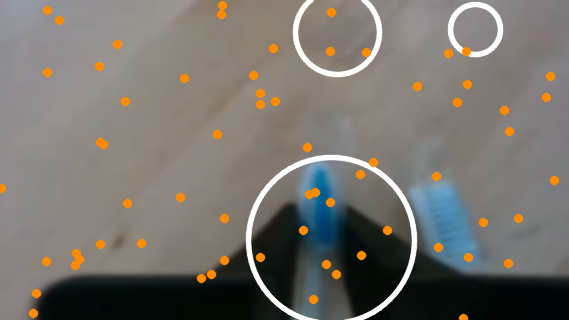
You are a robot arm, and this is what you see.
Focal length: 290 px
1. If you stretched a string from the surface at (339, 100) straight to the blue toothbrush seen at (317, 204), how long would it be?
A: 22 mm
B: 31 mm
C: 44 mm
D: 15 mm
C
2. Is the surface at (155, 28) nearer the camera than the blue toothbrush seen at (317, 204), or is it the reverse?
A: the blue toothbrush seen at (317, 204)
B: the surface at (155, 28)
A
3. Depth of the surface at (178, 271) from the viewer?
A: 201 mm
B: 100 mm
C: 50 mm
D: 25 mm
B
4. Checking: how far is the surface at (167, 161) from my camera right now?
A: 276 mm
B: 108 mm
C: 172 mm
B
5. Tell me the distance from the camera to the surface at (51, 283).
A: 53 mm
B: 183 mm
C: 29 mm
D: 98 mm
D
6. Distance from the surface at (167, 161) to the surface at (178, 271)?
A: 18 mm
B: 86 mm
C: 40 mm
C
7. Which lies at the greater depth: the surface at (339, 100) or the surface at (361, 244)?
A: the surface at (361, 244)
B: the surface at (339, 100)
B
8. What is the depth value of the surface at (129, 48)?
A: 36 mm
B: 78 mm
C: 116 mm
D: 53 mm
C
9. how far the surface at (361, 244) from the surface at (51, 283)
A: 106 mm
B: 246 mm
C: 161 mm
A
